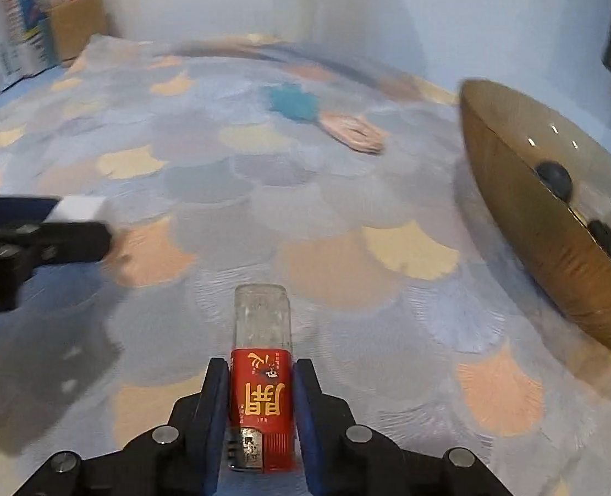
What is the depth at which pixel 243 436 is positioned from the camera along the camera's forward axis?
0.318 feet

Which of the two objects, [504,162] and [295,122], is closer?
[504,162]

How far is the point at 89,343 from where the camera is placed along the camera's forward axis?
0.386ft

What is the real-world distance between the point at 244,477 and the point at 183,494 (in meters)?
0.05

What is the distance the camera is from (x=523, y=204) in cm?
13.3

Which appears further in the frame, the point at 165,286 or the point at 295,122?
the point at 295,122

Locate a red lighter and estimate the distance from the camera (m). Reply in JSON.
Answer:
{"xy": [263, 389], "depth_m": 0.108}

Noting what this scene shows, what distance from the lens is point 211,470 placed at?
2.61 inches

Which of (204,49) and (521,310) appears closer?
(521,310)

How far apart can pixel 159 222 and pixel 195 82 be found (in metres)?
0.20

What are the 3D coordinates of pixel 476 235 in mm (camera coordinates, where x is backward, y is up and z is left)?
(-201, 10, -112)

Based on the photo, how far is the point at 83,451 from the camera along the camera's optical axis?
0.285ft

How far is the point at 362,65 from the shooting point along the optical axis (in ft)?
1.08

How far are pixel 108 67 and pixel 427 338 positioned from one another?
493 mm

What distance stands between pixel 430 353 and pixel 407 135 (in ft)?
0.68

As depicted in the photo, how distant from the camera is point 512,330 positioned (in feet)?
0.50

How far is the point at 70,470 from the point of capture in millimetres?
49

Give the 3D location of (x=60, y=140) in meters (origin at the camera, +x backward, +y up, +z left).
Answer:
(-0.228, 0.101, 0.207)
